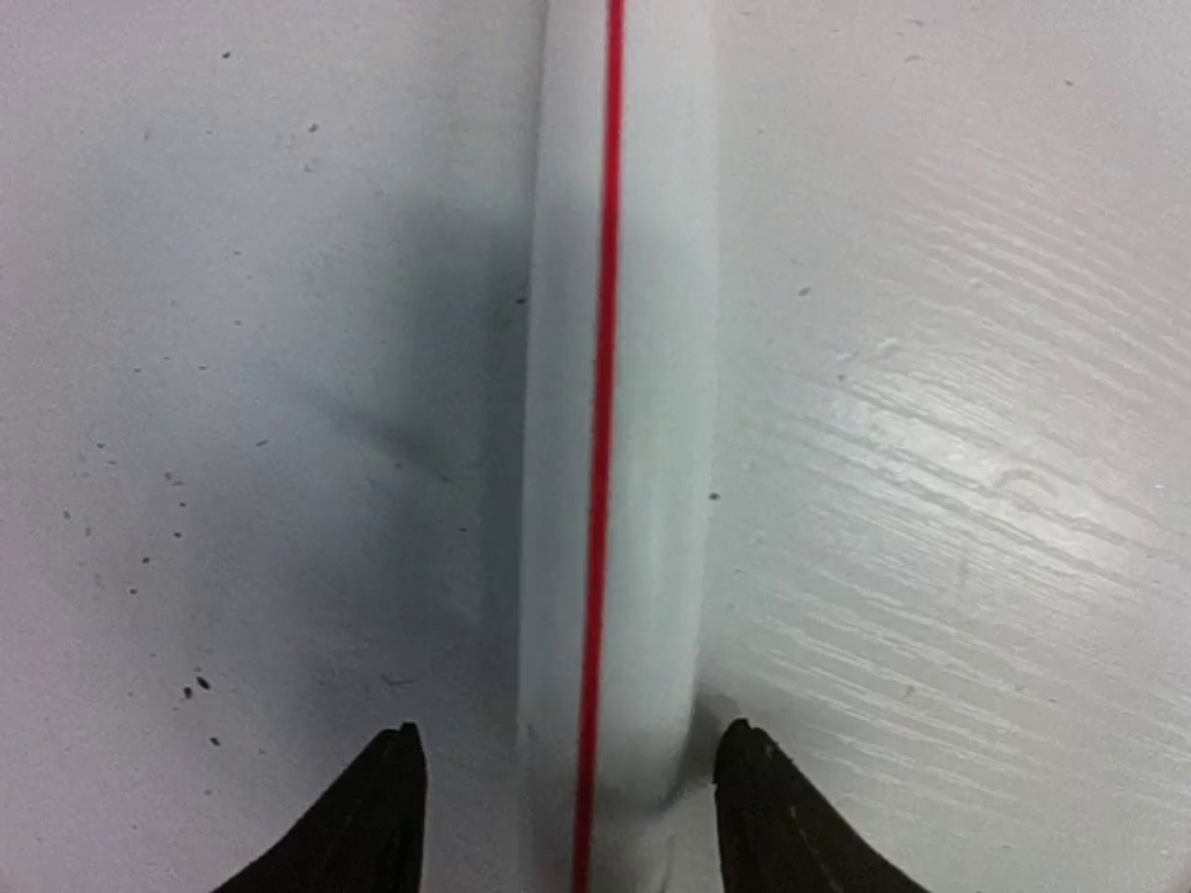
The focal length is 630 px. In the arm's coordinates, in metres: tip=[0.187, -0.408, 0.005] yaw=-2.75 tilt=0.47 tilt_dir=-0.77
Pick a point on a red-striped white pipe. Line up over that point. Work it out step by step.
Red-striped white pipe: at (642, 373)
Going straight down, the gripper lands at: (585, 746)
Offset right in the picture ~ 0.009 m
Offset up in the picture ~ 0.061 m
Picture right, in the arm's axes = (cos(yaw), sin(yaw)) = (cos(-2.75), sin(-2.75)) = (-0.924, -0.382)
Picture up, in the arm's axes = (-sin(yaw), cos(yaw)) = (0.382, -0.924)
Move = offset right * picture right + offset up * picture up = 0.009 * (-0.924, -0.382) + 0.061 * (0.382, -0.924) = (0.015, -0.060) m
Goal = tip + move = (0.187, -0.408) + (0.015, -0.060) = (0.202, -0.468) m
Length of the move = sqrt(0.015**2 + (-0.060)**2) = 0.062 m
Lined up before the move (within 0.02 m)? 0.062 >= 0.02, so no
